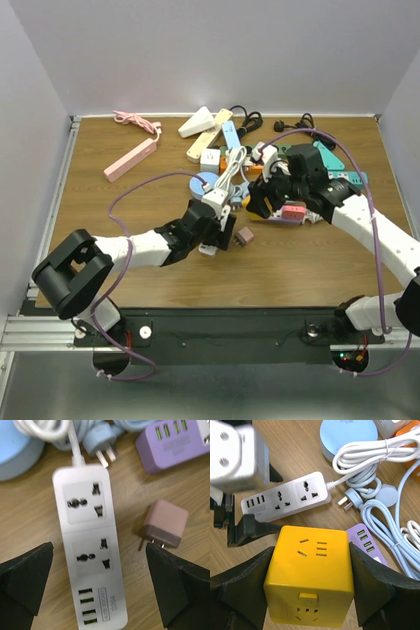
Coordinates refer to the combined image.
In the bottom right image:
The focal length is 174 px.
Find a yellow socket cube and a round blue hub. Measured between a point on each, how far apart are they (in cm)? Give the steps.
Yellow socket cube: at (310, 573), depth ≈ 11.5 cm
Round blue hub: at (348, 435), depth ≈ 29.5 cm
Gap across the image ≈ 19.5 cm
Depth gap = 29.5 - 11.5 = 18.0 cm
Total distance = sqrt(gap across the image^2 + depth gap^2) = sqrt(19.5^2 + 18.0^2) = 26.5 cm
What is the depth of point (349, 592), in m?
0.107
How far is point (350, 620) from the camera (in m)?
0.314
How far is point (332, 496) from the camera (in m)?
0.329
